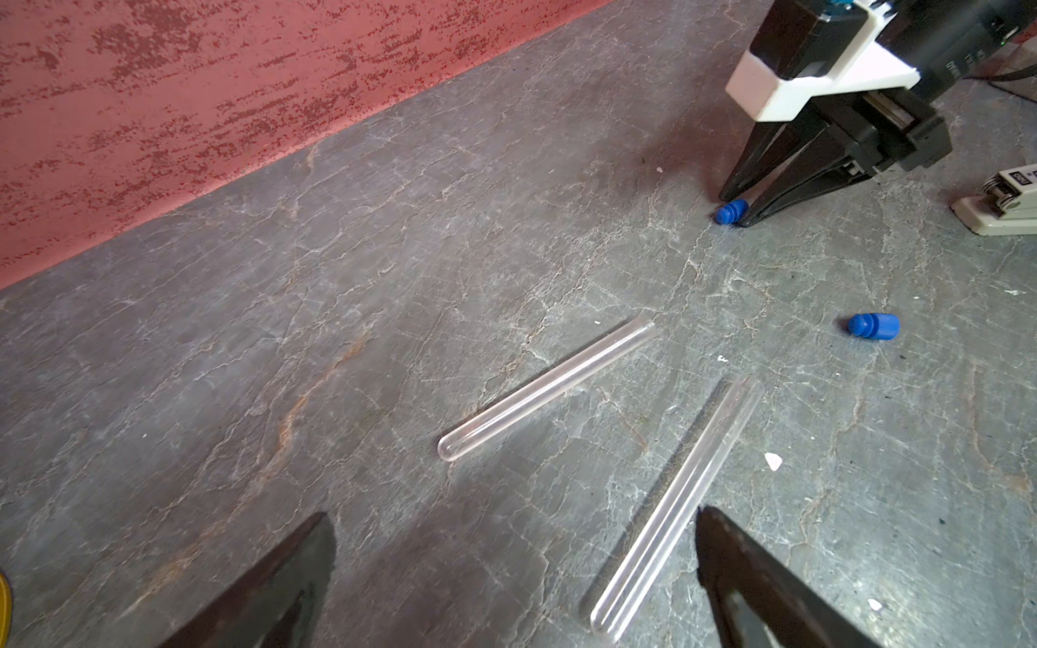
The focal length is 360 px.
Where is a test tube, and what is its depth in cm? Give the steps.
Pixel: (538, 392)
Edges: (439, 454), (654, 322)
Size in pixels = sqrt((654 - 439)^2 + (454 - 322)^2) = 252 px
Physical size: about 16.0 cm
Depth = focal length * physical size / size in pixels = 360 * 16.0 / 252 = 22.9 cm
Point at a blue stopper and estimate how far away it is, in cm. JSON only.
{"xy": [869, 325], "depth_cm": 22.9}
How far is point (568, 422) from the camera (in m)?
0.218
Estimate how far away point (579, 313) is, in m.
0.259
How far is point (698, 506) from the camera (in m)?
0.190
